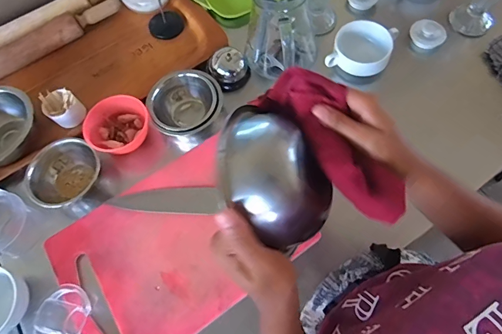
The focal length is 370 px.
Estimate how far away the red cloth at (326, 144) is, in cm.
31.7
